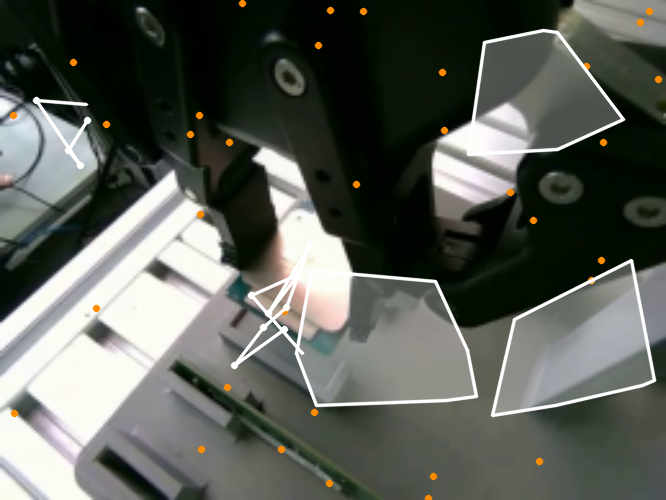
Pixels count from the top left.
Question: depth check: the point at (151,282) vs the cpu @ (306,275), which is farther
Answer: Of the point at (151,282) and the cpu @ (306,275), the one sitting further away is the point at (151,282).

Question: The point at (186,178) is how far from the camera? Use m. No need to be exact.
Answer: The estimated depth of the point at (186,178) from the camera is 0.11 m.

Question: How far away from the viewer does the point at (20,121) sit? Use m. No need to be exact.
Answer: The point at (20,121) has a depth from the camera of 1.31 m.

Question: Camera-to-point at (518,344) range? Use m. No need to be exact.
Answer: Relative to the camera, the point at (518,344) sits at a depth of 0.19 m.

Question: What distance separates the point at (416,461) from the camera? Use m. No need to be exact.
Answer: From the viewpoint of this photo, the point at (416,461) is 0.16 m away.

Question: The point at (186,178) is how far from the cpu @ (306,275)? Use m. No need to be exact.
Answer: The Euclidean distance from the cpu @ (306,275) to the point at (186,178) measures 0.05 m.

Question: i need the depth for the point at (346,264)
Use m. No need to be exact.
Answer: From where the picture was taken, the point at (346,264) is about 0.15 m away.

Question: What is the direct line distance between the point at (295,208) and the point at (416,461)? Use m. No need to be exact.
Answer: The real-world distance between the point at (295,208) and the point at (416,461) is approximately 0.11 m.

